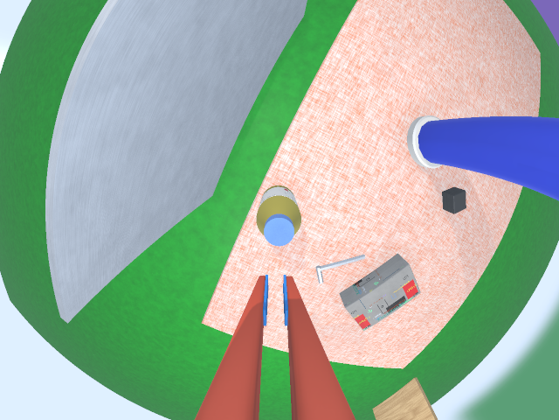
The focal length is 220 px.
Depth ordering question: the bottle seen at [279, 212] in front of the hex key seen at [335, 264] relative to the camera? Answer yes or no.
Yes.

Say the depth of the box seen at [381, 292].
~33.3 centimetres.

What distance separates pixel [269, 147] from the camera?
~115.4 centimetres.

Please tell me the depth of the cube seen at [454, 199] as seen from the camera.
~29.9 centimetres.

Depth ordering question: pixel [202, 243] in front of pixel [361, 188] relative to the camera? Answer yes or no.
No.

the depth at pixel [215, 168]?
~98.4 centimetres.

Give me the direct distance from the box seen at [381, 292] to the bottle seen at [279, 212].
~25.0 centimetres.

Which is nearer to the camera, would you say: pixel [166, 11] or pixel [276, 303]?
Pixel [166, 11].

